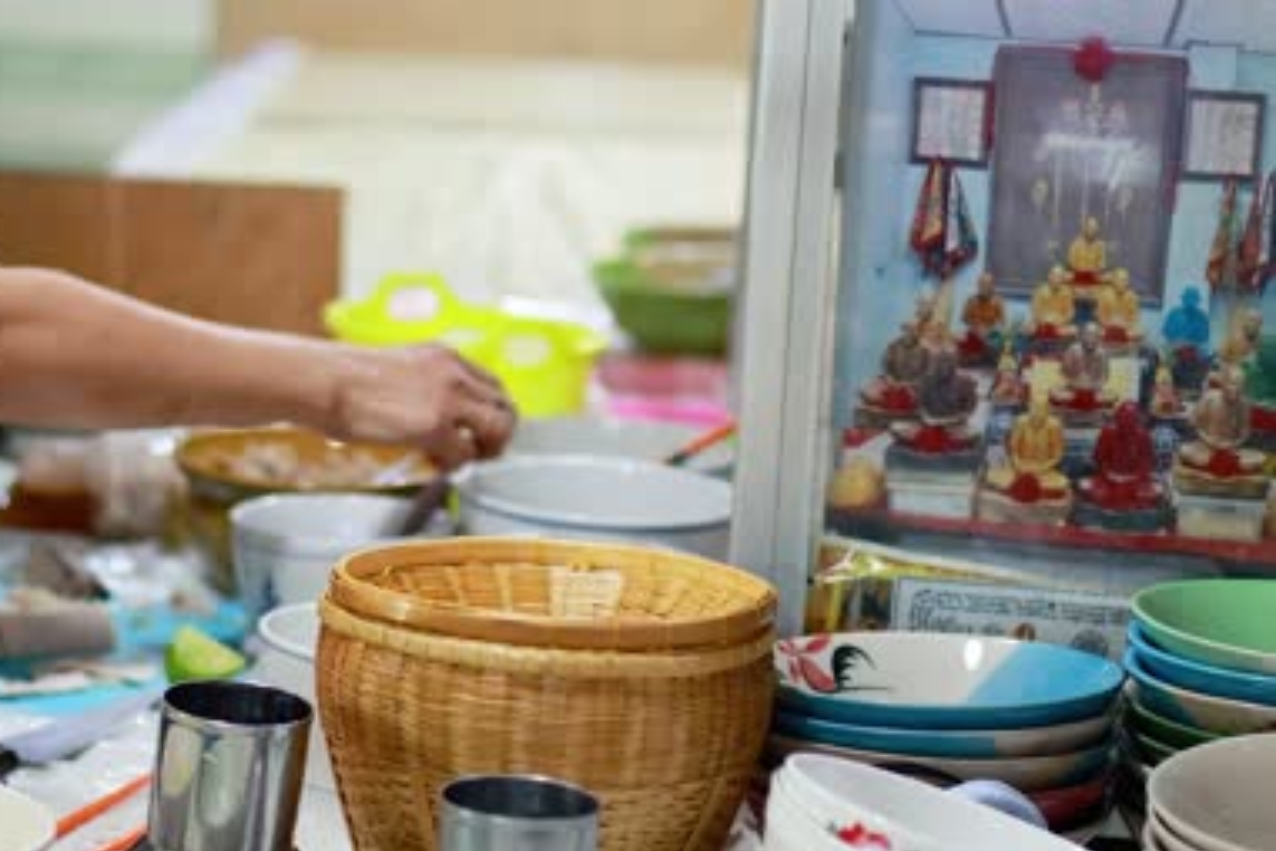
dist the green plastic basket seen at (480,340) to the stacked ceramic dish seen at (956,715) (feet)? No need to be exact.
approx 4 ft
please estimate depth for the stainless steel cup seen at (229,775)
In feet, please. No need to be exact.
Maybe 6 ft.
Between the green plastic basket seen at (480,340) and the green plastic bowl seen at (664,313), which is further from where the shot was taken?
The green plastic bowl is the farther one.
